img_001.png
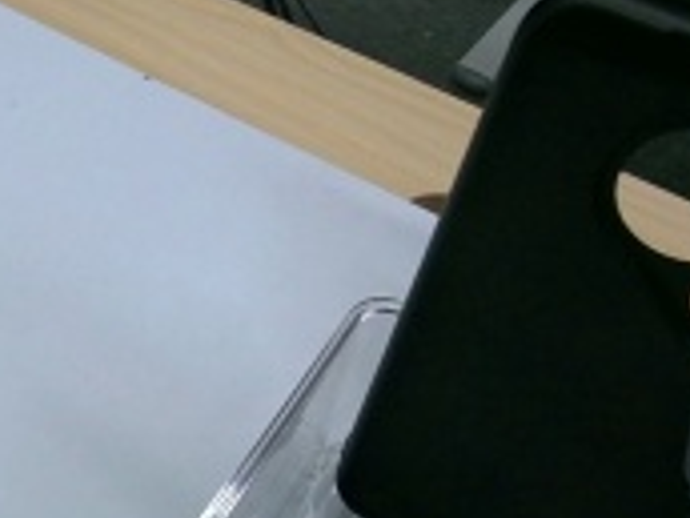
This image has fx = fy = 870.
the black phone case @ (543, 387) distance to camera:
8.3 in.
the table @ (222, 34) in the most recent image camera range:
17.3 in.
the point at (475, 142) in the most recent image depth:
7.2 in.
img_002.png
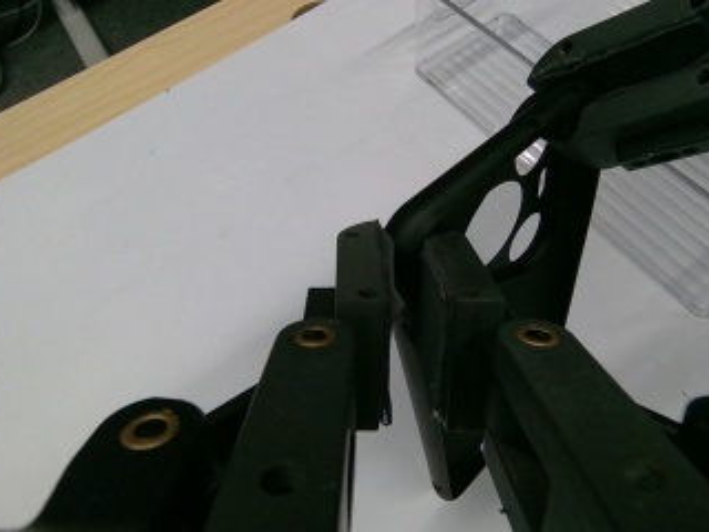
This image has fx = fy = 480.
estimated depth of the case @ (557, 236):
5.7 in.
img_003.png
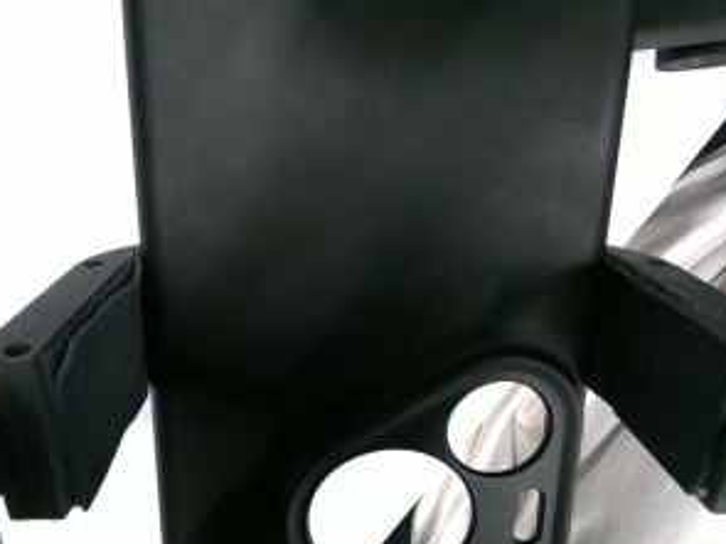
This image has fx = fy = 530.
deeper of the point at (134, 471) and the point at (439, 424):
The point at (134, 471).
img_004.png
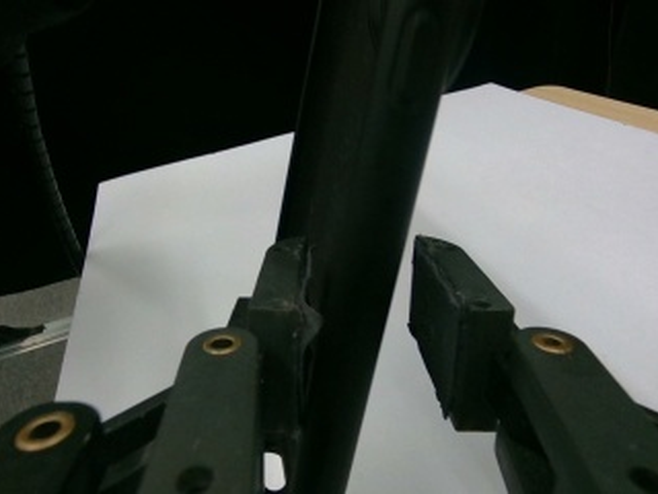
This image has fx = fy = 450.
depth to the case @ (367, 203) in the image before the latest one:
3.1 in.
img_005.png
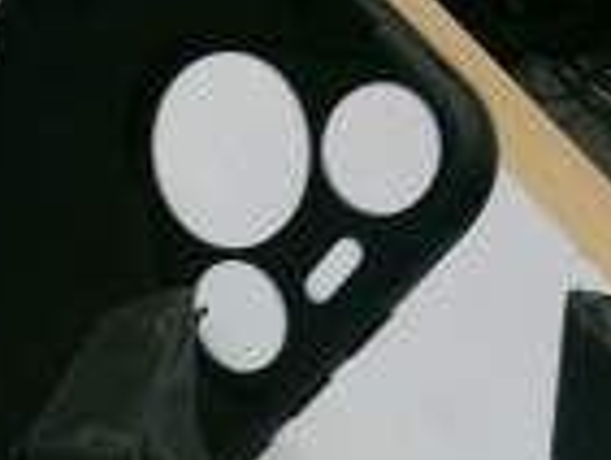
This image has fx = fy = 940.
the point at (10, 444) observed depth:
6.5 in.
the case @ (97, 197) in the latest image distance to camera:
5.8 in.
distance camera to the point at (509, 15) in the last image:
69.3 in.
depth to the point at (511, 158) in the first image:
7.1 in.
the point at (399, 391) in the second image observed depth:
10.1 in.
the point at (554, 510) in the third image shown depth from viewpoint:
3.6 in.
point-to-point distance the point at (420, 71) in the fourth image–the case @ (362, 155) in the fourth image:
0.6 in.
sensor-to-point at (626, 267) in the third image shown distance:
3.3 in.
